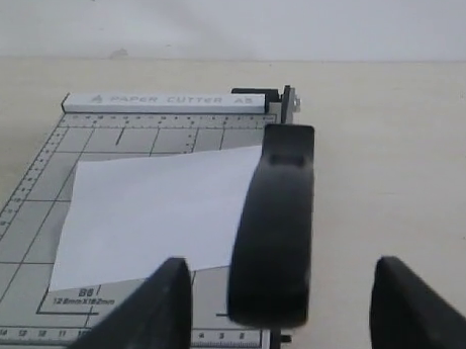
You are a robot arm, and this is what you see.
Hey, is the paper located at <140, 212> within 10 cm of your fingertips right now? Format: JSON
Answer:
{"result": false}
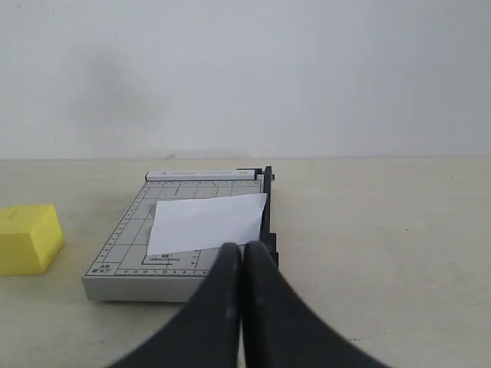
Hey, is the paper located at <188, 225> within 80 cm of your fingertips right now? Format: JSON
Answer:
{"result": true}
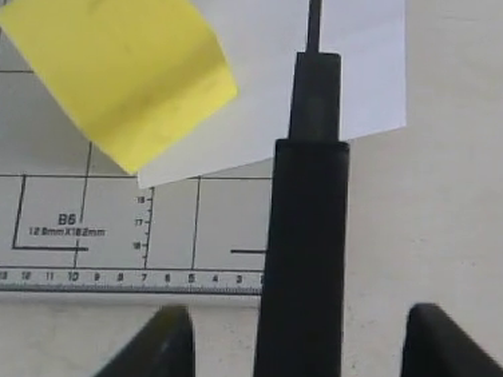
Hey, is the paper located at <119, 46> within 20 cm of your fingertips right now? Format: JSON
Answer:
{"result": true}
